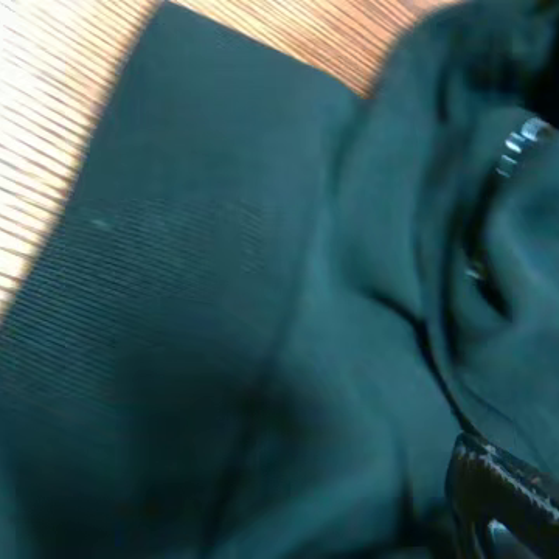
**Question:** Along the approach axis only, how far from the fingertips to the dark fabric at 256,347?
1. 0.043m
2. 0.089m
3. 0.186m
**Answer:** 1

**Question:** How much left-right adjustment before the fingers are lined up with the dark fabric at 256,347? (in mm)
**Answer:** right: 12mm

